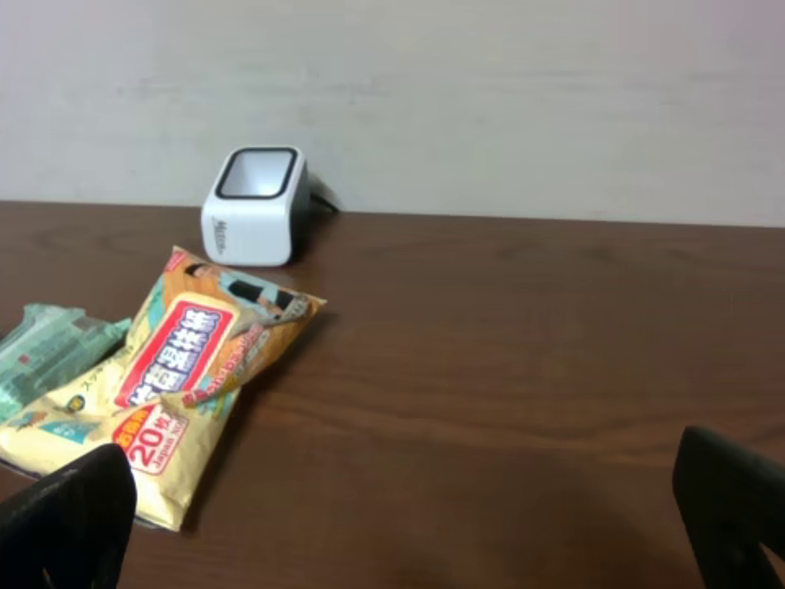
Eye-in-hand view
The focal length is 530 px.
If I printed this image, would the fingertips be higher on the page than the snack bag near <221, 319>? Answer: no
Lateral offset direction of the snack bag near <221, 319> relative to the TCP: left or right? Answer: left
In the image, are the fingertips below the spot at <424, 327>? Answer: yes
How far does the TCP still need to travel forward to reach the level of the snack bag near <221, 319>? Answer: 23.4 centimetres
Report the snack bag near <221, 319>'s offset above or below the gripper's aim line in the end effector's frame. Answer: down 8.9 centimetres
